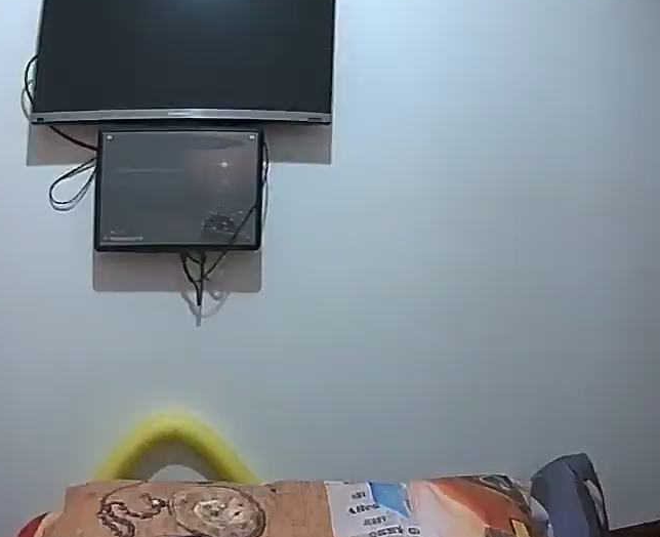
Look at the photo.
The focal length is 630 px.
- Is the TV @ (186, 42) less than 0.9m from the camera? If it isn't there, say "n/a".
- no
